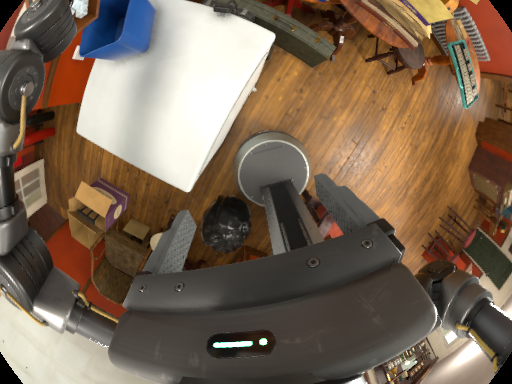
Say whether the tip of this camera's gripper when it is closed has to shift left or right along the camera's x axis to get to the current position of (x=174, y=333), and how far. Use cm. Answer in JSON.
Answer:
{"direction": "left", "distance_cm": 2.2}

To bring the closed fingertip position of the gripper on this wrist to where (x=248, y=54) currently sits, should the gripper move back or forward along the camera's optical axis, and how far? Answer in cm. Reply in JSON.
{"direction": "forward", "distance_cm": 24.3}

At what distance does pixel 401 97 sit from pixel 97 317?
218.3cm

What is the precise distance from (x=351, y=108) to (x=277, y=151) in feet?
2.560

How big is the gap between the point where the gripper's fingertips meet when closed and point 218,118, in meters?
0.398

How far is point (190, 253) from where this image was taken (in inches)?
70.98

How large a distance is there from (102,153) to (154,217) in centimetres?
83.2

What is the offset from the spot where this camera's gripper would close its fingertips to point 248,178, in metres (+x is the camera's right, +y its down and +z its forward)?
(-0.046, -0.098, 1.040)

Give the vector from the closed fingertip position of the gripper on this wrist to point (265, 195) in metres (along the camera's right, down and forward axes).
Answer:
(0.062, 0.012, 0.962)

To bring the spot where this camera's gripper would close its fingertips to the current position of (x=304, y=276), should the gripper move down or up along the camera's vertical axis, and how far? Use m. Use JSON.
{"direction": "down", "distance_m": 0.017}

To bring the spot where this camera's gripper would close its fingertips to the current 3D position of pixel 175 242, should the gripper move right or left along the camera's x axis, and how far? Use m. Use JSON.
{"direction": "left", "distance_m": 0.053}

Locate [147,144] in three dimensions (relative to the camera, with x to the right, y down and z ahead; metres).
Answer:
(-0.340, -0.149, 0.486)

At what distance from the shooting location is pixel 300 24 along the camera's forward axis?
72.6 cm

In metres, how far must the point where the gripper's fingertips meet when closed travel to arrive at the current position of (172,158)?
0.455

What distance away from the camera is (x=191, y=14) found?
32.0 cm

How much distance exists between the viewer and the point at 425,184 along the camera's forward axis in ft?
5.226

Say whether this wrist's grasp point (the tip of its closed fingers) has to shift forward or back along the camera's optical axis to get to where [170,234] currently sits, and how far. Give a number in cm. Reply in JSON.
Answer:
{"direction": "back", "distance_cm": 3.3}

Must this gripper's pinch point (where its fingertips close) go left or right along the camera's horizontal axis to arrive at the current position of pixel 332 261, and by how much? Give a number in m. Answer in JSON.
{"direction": "right", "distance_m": 0.029}

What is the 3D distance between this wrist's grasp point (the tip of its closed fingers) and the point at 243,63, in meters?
0.440

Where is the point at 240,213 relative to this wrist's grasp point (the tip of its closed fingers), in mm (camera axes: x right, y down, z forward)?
(-104, 141, 1105)
